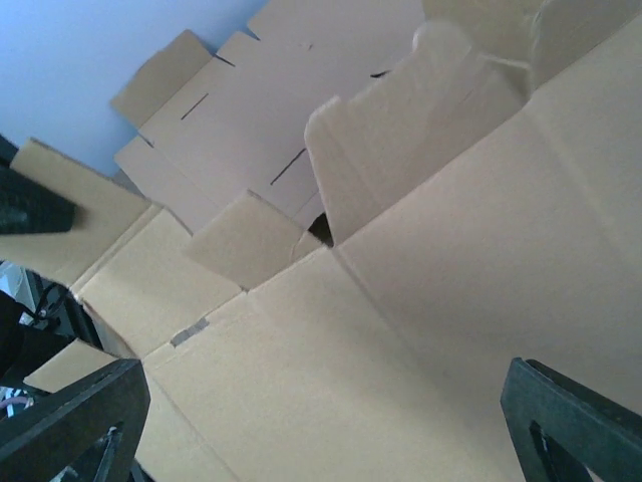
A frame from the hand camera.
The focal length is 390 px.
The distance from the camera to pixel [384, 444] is 17.6 cm.
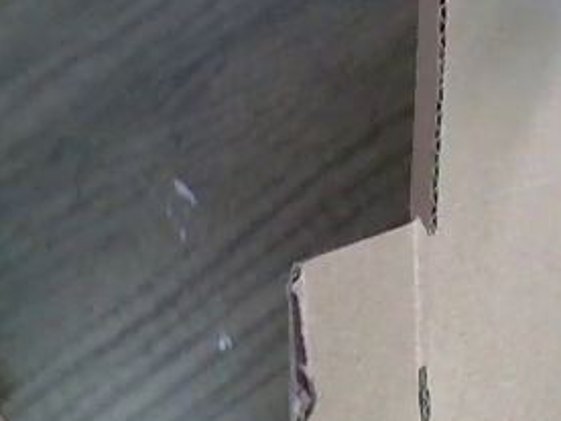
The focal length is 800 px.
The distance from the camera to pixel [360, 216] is 33.3 cm.
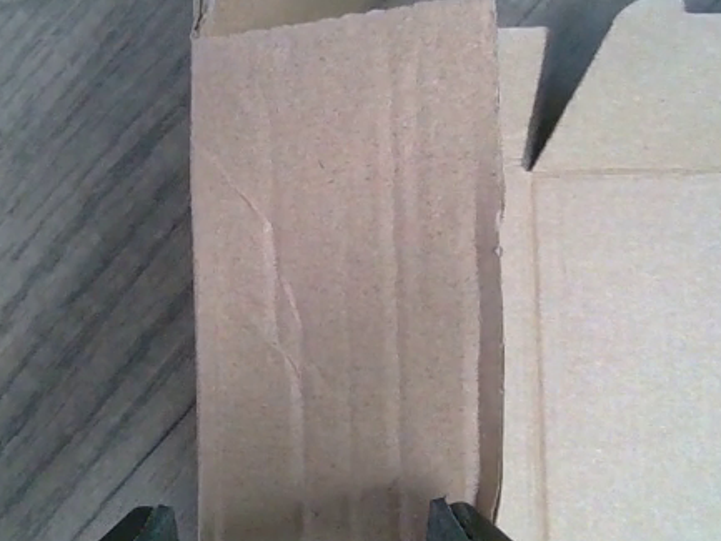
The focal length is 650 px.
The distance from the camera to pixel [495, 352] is 9.7 cm.
